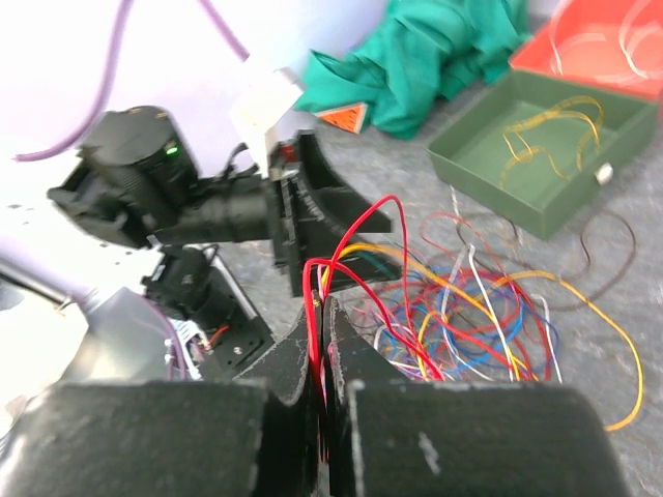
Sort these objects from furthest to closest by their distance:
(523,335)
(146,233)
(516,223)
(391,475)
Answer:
(516,223) > (523,335) > (146,233) > (391,475)

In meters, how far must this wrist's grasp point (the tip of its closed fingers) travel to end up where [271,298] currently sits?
0.47

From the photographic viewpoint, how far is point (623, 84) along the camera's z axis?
21.47 inches

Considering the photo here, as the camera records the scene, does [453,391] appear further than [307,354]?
No

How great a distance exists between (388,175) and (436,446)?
2.095ft

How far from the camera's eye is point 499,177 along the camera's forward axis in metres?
0.55

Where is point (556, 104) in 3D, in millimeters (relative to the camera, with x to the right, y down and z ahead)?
(316, -202, 557)

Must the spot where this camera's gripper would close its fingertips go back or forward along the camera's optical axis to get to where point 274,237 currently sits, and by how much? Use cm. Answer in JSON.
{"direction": "forward", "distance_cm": 16.9}

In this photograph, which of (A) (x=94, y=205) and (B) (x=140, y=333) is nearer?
(A) (x=94, y=205)

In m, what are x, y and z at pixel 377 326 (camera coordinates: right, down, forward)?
(0.060, 0.097, 0.509)

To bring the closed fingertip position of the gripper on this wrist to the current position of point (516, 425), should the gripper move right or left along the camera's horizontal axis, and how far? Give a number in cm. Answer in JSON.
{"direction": "right", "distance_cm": 1.6}

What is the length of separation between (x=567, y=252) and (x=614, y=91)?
0.20 m

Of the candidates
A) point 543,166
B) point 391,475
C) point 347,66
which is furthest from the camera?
point 347,66

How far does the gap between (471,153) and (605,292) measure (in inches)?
10.67

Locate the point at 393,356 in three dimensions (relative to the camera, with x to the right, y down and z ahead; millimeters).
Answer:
(75, 126, 476)

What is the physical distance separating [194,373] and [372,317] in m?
0.28

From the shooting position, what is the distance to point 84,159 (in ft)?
0.93

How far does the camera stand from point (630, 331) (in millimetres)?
388

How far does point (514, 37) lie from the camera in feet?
1.94

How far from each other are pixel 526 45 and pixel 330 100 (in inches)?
12.83

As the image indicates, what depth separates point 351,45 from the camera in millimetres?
854

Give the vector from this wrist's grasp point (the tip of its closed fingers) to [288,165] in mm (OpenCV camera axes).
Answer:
(-27, -80, 135)

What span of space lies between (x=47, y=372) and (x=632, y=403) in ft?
2.84

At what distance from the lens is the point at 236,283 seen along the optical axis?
0.66m

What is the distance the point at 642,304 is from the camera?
15.61 inches

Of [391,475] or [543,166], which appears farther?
[543,166]

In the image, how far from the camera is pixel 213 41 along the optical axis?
71.3 centimetres
